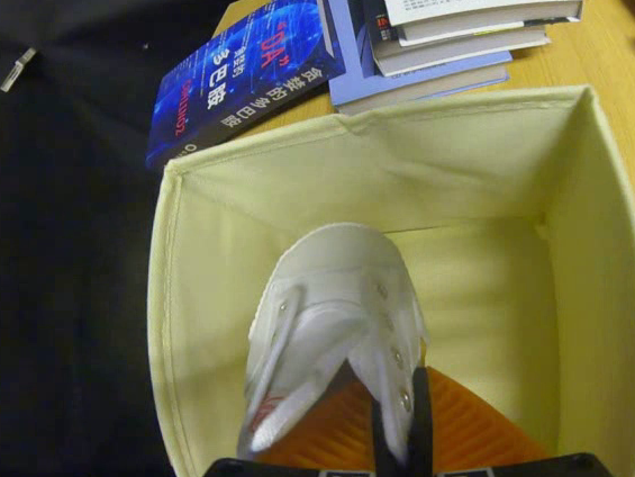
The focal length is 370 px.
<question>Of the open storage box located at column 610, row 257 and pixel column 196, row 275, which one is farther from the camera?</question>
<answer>Pixel column 196, row 275 is deeper.</answer>
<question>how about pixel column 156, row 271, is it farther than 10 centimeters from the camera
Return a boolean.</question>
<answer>True</answer>
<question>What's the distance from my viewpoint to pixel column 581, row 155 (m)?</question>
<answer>Roughly 0.121 meters from the viewpoint.</answer>
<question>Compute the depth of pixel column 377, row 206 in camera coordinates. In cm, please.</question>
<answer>It's about 22.5 centimeters away.</answer>
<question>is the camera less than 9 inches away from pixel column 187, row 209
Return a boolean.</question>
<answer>True</answer>
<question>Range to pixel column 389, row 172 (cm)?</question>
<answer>It's 17.8 centimeters away.</answer>
